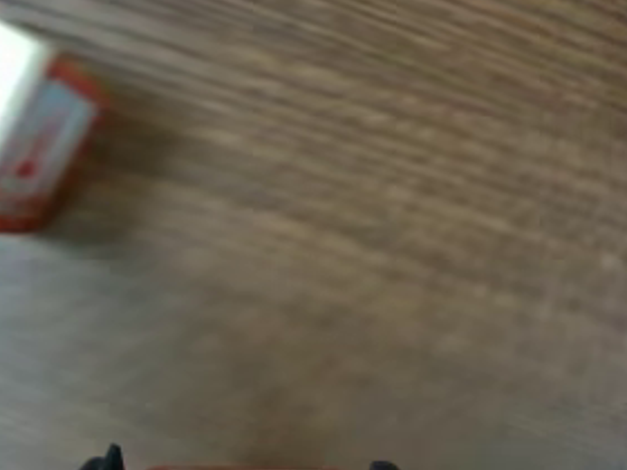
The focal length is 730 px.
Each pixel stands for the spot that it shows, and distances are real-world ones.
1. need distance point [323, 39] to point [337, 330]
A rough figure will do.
2in
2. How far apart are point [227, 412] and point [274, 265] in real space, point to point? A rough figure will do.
1in
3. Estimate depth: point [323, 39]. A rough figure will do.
5in
